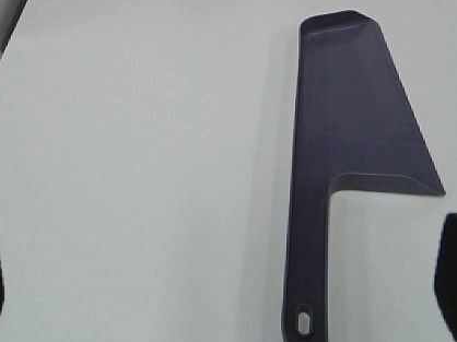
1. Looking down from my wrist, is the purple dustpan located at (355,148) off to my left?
no
